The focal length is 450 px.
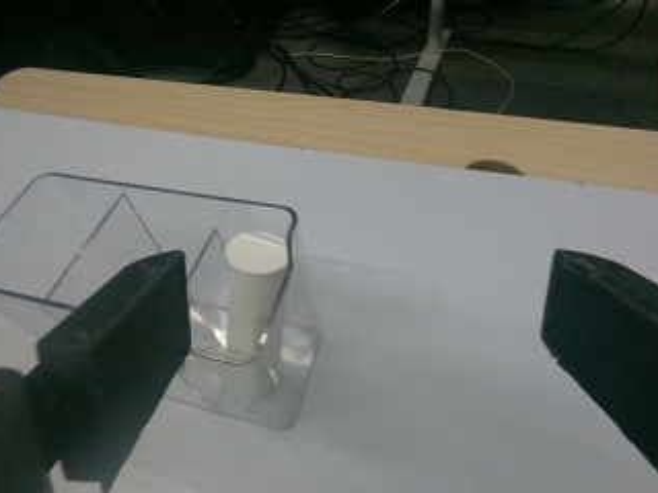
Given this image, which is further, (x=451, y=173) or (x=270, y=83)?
(x=270, y=83)

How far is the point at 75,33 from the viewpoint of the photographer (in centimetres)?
122.8

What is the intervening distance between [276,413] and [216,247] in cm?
8.6

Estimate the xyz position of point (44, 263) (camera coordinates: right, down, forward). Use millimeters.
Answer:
(-128, 8, 198)

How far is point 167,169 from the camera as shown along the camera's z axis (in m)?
0.349

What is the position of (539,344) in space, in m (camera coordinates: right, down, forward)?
(0.111, 0.052, 0.236)

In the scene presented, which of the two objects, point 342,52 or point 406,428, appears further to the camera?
point 342,52

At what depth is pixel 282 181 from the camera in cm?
32.8

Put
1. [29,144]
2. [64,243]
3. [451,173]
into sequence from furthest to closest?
[29,144] > [451,173] > [64,243]

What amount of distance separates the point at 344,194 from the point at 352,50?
1449 mm

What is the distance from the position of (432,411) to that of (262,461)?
86 mm

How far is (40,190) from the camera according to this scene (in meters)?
0.198

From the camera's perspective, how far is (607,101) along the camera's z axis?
4.286 ft

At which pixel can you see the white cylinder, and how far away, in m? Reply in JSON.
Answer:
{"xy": [253, 294], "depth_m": 0.179}

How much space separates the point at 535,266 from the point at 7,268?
0.269 m

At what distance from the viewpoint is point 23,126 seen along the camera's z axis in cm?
40.7

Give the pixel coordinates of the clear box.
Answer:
(196, 280)

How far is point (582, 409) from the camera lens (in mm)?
215

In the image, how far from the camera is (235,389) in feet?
0.595
